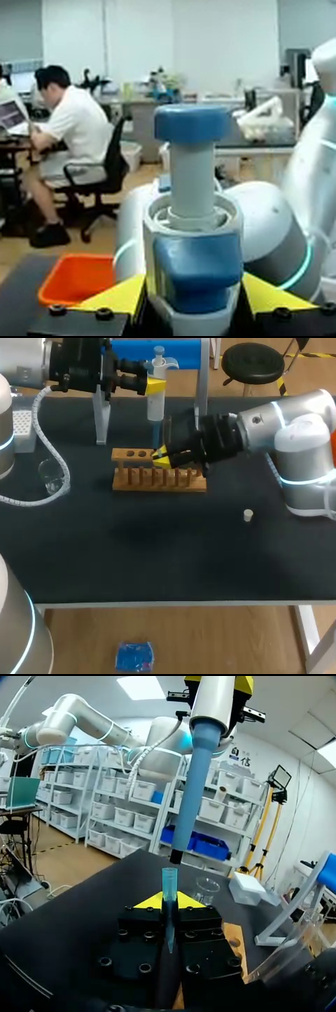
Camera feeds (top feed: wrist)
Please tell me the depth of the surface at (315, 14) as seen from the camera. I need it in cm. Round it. 479 centimeters.
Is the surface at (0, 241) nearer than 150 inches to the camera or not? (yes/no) Yes.
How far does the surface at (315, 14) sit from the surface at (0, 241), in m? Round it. 5.13 meters.
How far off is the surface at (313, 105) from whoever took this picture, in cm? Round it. 388 centimeters.
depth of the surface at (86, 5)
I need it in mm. 4959 millimeters.
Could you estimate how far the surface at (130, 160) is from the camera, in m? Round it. 3.67 meters.
